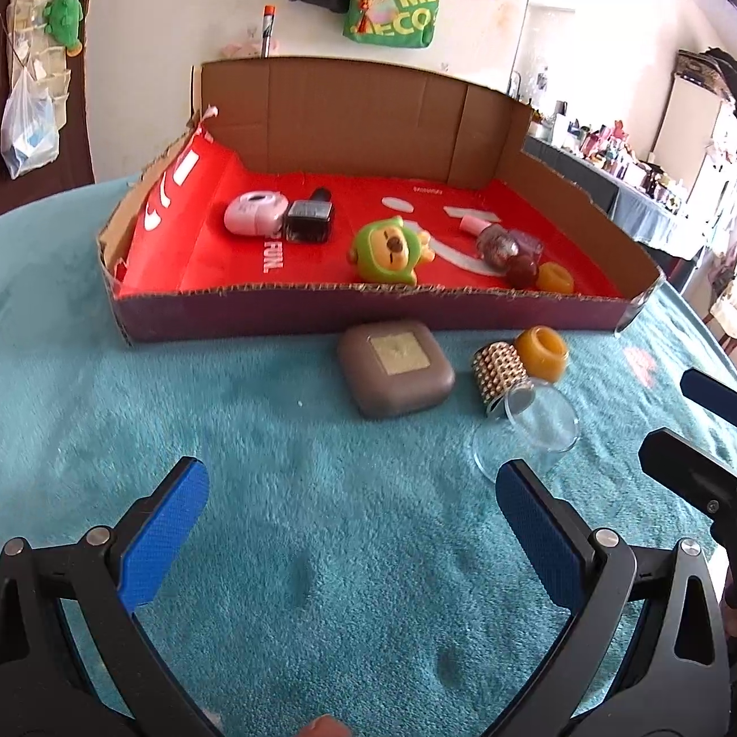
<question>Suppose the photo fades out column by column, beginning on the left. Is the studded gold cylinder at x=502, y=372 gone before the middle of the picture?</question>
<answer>No.</answer>
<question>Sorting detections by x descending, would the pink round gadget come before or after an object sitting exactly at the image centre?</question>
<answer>After.</answer>
